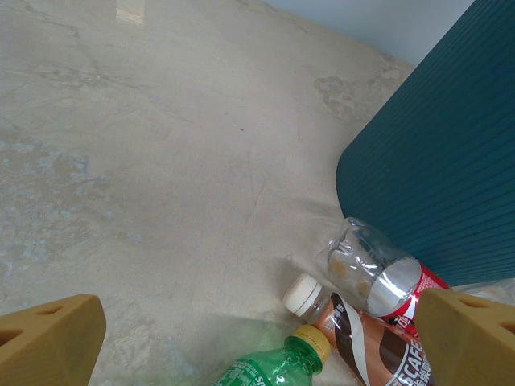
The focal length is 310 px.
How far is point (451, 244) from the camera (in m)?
0.248
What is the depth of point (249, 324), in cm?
24.7
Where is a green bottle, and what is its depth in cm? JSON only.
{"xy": [290, 365], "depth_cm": 20.6}
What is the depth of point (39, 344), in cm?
6.9
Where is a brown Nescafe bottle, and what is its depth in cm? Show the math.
Location: (381, 355)
Endpoints: (346, 363), (373, 317)
Apparent size = √((373 - 346)² + (363 - 317)²) = 53 px
True size ≈ 4.0 cm
Depth = focal length · true size / apparent size = 310 · 4.0 / 53 = 23.4 cm
